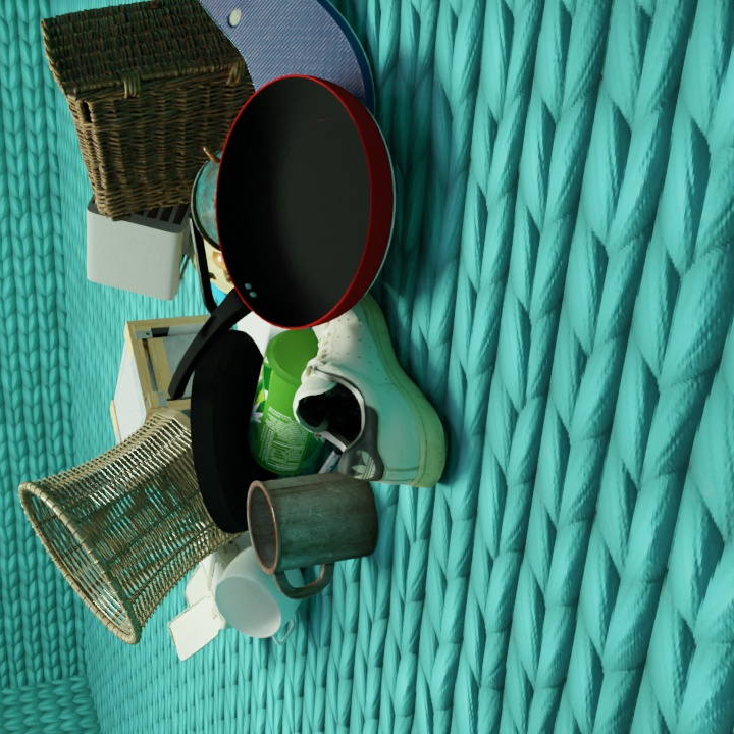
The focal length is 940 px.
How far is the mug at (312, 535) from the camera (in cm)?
91.3
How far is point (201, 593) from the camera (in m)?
1.22
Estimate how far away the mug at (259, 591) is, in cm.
110.0
